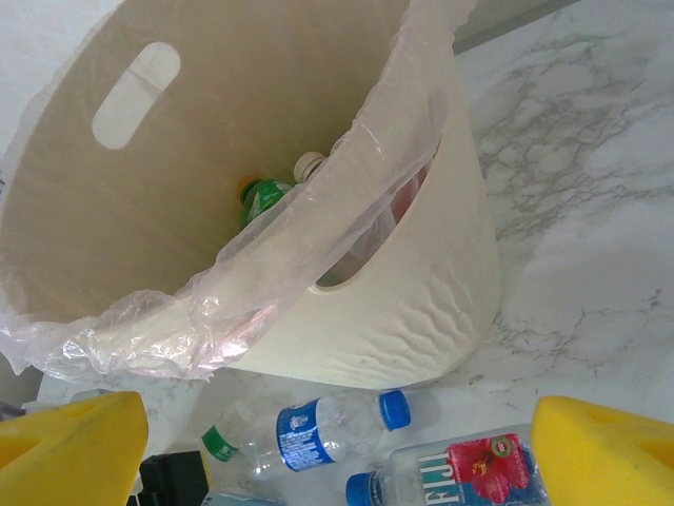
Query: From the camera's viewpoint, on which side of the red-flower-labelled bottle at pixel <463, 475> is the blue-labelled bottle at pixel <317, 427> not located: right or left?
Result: right
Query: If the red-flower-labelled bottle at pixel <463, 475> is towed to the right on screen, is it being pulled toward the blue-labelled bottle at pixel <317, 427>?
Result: no
